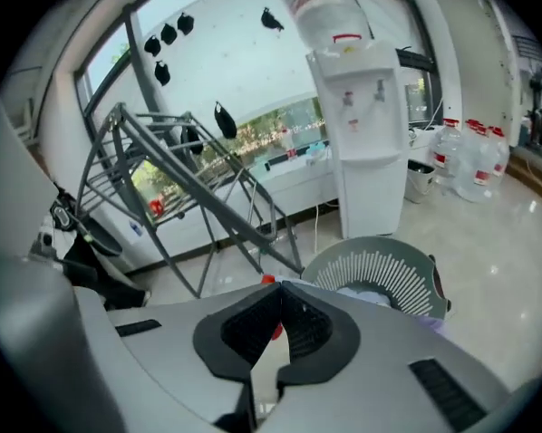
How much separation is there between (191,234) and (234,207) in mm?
442

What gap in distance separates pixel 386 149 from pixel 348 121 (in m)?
0.174

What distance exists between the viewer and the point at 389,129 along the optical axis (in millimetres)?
323

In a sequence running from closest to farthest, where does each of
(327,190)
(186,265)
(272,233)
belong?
(272,233)
(327,190)
(186,265)

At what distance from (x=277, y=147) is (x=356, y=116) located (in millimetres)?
733

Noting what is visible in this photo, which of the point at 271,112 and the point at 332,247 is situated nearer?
the point at 332,247

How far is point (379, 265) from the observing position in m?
0.354

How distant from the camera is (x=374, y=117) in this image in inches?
12.79

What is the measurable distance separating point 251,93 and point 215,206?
3.081ft

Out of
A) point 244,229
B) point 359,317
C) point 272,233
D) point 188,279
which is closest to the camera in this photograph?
point 359,317

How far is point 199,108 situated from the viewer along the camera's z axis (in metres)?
0.823

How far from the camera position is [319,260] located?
0.367 m

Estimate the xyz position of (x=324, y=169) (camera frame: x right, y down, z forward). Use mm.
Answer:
(314, -282, 758)

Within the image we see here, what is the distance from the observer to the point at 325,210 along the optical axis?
926mm

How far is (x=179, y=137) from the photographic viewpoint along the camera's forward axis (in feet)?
2.980

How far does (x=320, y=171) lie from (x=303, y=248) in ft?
1.557

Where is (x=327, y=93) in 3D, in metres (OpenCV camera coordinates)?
(0.174, -0.400, 0.330)

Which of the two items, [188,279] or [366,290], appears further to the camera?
[188,279]

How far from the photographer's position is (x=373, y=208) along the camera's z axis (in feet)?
1.696

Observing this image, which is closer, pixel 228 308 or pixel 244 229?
pixel 228 308

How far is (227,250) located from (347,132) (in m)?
1.049

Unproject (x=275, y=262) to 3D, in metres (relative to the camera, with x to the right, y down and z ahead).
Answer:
(0.022, 0.271, 0.785)

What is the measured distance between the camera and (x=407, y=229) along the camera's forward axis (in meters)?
0.534
